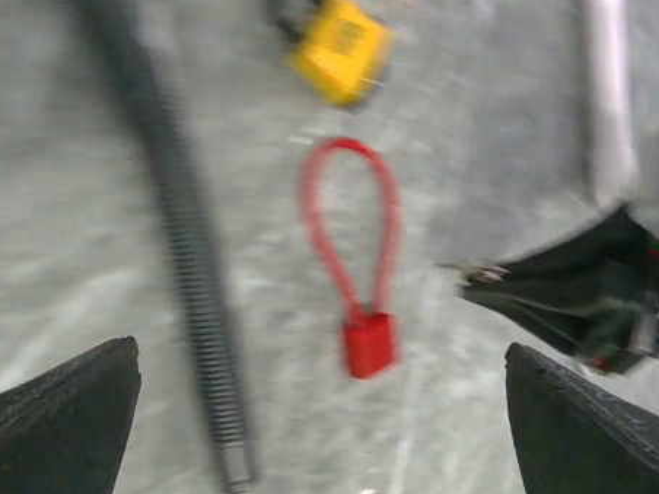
distance from camera to point (x=130, y=59)? Tell me briefly. -> 272 millimetres, roughly.
Does point (x=387, y=338) appear deeper in the image than point (x=13, y=171)? (Y/N) -> Y.
Given 200 millimetres, is point (x=363, y=491) nearer the camera than that? (Y/N) -> N.
distance from camera to point (x=343, y=335)? Tell me briefly. -> 375 millimetres, roughly.
From where this photo was taken, how far away is point (x=83, y=315)? Answer in a sentence. -> I'd say 289 millimetres.
